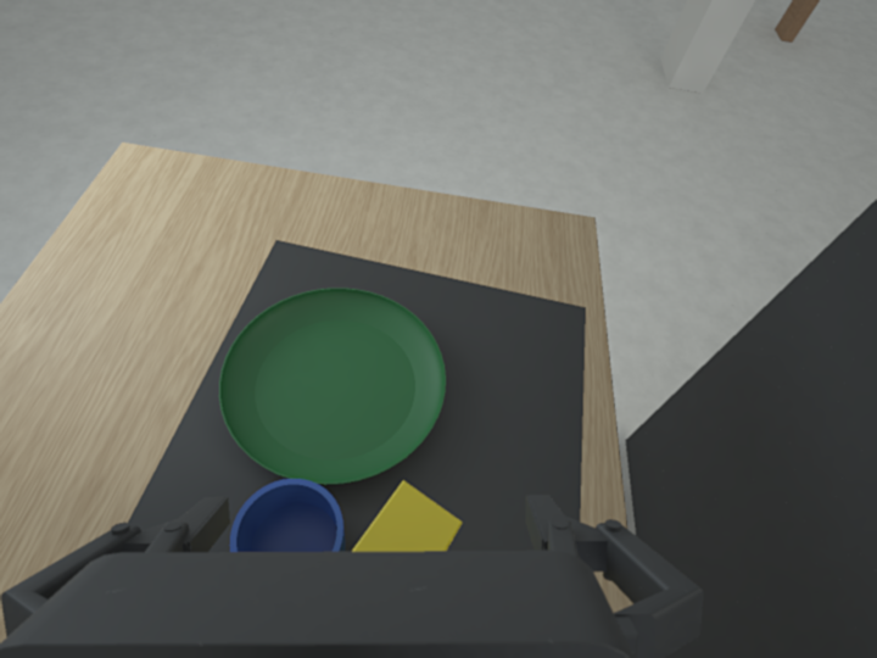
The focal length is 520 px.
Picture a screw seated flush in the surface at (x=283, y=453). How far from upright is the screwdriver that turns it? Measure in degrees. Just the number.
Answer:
22
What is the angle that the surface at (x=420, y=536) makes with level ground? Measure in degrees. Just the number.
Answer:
0
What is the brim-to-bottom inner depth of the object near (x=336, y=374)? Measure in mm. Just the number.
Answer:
19
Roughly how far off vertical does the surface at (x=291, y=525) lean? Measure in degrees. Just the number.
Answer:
90
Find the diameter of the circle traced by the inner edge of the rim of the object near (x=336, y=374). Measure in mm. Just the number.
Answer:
200
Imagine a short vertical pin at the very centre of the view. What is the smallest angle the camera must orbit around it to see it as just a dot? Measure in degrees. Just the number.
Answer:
35
